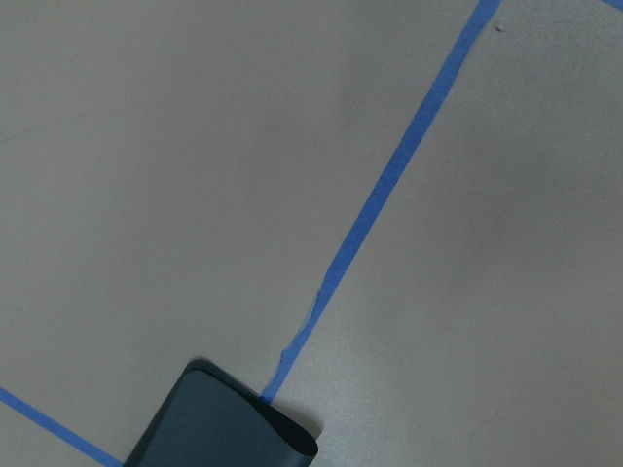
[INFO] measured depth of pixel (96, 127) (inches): 11
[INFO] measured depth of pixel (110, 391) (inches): 12
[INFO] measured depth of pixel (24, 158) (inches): 12
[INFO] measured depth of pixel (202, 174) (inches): 11
